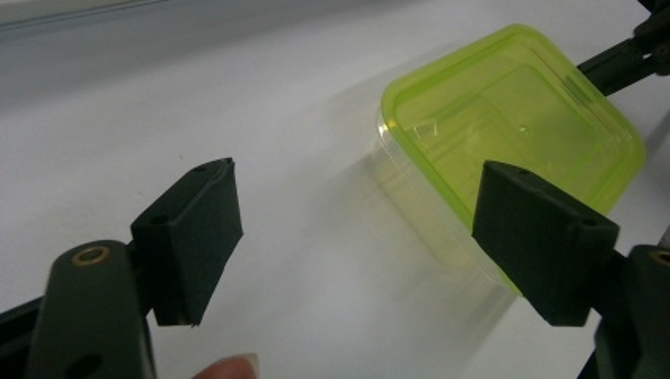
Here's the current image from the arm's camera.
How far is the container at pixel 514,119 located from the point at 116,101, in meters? About 0.223 meters
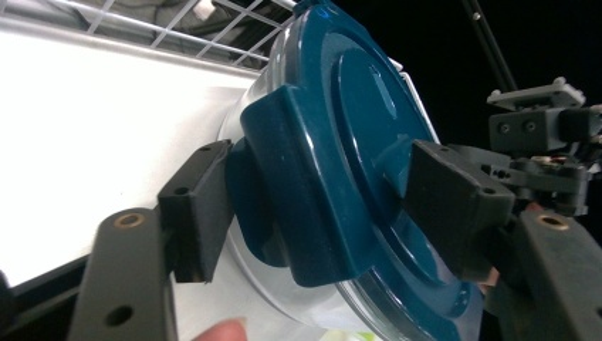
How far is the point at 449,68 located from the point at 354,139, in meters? About 1.312 meters
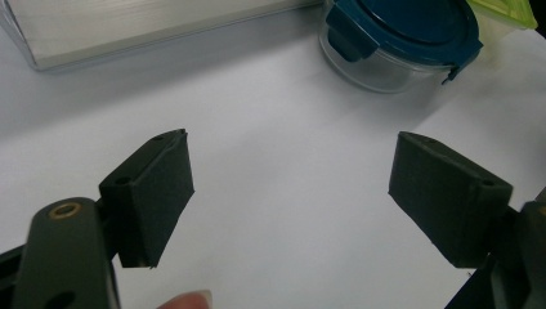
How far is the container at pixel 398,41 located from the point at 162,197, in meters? About 0.214 meters
